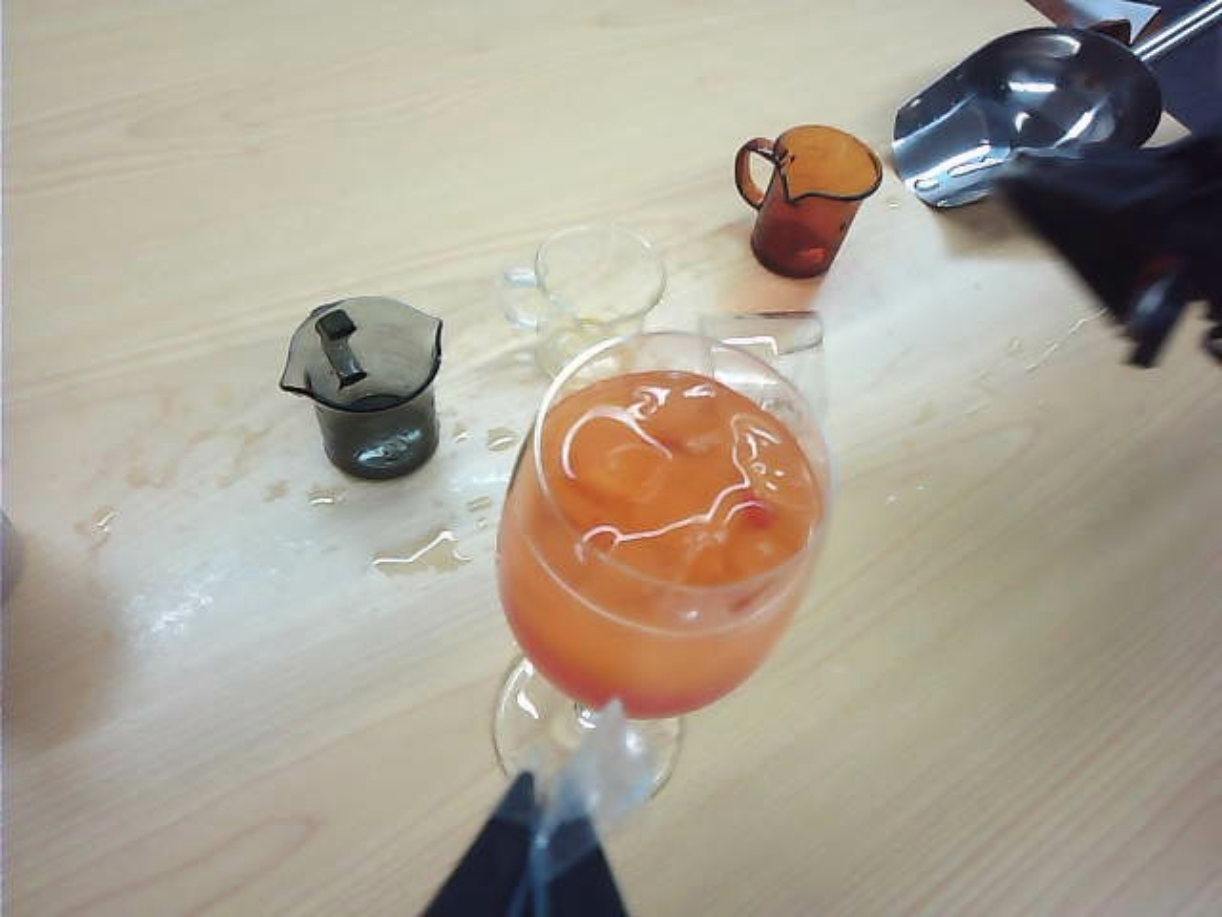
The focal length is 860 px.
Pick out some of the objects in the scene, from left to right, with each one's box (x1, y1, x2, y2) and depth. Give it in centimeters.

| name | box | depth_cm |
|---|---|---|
| wine glass | [495, 332, 831, 791] | 17.0 |
| amber glass pitcher | [735, 126, 882, 277] | 47.3 |
| metal ice scoop | [894, 0, 1222, 208] | 57.8 |

